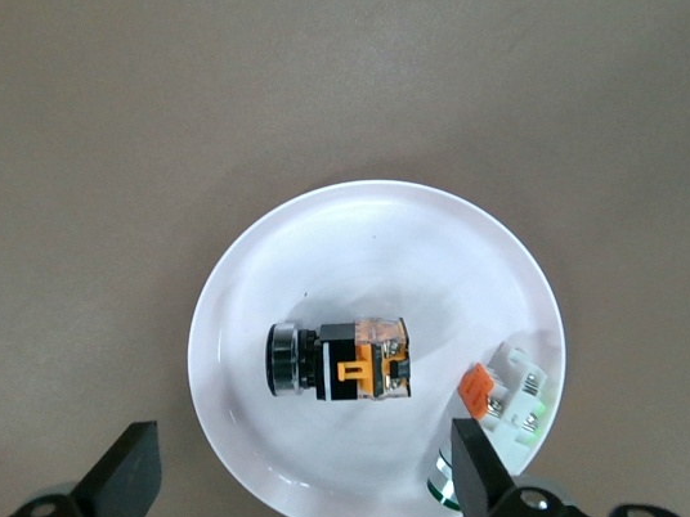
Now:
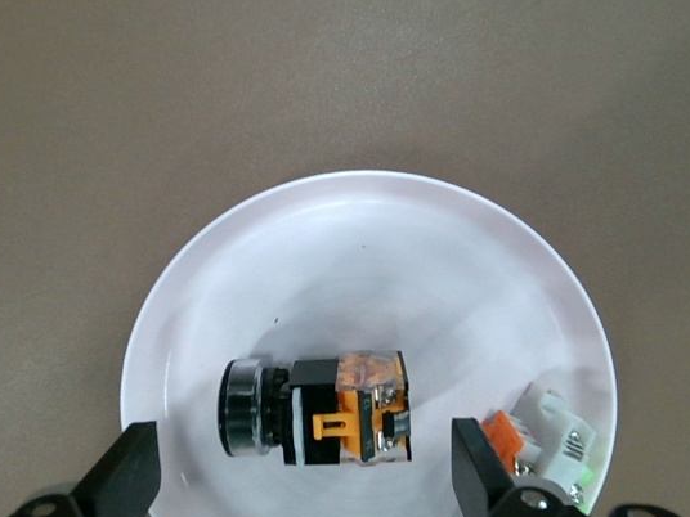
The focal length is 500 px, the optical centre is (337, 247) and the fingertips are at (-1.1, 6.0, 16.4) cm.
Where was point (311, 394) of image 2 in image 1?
[336, 347]
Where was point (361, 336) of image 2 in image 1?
[371, 305]
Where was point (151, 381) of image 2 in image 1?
[209, 342]
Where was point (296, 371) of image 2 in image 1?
[323, 332]
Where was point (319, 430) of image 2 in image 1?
[342, 374]
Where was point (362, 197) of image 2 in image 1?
[372, 199]
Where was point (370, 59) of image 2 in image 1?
[379, 91]
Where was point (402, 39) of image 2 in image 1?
[403, 75]
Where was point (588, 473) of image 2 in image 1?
[542, 407]
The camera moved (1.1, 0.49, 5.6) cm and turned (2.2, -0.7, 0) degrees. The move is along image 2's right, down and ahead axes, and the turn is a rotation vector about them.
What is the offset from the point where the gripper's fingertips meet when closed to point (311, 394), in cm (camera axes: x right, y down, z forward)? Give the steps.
Same point in image 1: (336, 347)
Lens distortion: small
Without the rotation = (336, 347) rotated by (-2.2, 0.7, 0) degrees = (342, 367)
Parallax in x = 342 - 311 = 31 px
Pixels from centre = 342 - 337 = 5 px
Depth = (focal length * move right - pixels from centre * move ahead) / parallax = (500 * 1.1 - 5 * 5.6) / 31 = (550 - 28) / 31 = 522 / 31 = 16.8 cm
Right of the camera = (x - centre x) * depth / focal length = (311 - 337) * 16.8 / 500 = -0.9 cm
Down from the camera = (y - centre y) * depth / focal length = (394 - 247) * 16.8 / 500 = 4.9 cm
Offset = (right, down, depth) - fingertips = (-0.9, 4.9, 16.8) - (-1.1, 6.0, 16.4) = (0.2, -1.1, 0.4) cm
Is that point where the fingertips would close? maybe
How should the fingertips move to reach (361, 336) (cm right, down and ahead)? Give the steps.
Same point in image 1: (371, 305)
Lens distortion: small
Without the rotation = (371, 305) rotated by (-2.2, 0.7, 0) degrees = (377, 325)
Parallax in x = 377 - 361 = 16 px
Pixels from centre = 377 - 337 = 40 px
Depth = (focal length * move right - pixels from centre * move ahead) / parallax = (500 * 1.1 - 40 * 5.6) / 16 = (550 - 224) / 16 = 326 / 16 = 20.4 cm
Right of the camera = (x - centre x) * depth / focal length = (361 - 337) * 20.4 / 500 = 1.0 cm
Down from the camera = (y - centre y) * depth / focal length = (336 - 247) * 20.4 / 500 = 3.6 cm
Offset = (right, down, depth) - fingertips = (1.0, 3.6, 20.4) - (-1.1, 6.0, 16.4) = (2.1, -2.4, 4.0) cm
Is that point where the fingertips would close? no
